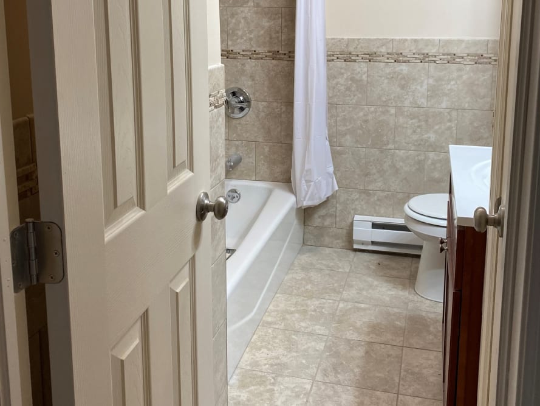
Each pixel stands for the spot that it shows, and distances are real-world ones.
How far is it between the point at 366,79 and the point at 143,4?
9.03ft

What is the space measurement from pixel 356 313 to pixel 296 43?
144 centimetres

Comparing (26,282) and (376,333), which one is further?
(376,333)

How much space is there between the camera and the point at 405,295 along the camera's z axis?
137 inches

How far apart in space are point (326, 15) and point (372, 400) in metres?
2.19

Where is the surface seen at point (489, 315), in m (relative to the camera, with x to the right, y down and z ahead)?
(0.47, 0.24, 1.44)

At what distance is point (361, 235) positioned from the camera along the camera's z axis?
4.02 meters

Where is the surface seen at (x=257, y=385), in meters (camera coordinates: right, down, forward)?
(-0.05, 0.71, 2.64)

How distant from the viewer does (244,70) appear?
3.89m

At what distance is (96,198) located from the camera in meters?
1.03

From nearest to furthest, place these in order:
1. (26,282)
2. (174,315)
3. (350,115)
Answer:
(26,282)
(174,315)
(350,115)

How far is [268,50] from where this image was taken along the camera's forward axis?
3.83 meters

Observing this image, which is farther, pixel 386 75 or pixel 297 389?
pixel 386 75

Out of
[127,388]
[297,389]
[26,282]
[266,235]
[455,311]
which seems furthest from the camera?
[266,235]

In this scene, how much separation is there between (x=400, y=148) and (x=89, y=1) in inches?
121

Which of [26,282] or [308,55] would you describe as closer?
[26,282]

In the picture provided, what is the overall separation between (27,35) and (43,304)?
45 centimetres

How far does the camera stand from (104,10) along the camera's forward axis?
3.48 feet

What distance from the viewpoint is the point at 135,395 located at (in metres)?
1.26

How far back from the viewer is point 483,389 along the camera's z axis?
1.53 meters

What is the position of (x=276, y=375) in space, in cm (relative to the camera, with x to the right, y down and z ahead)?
(3, 69, 271)

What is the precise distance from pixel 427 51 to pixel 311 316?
5.19 feet

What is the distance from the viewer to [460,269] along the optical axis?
173 centimetres
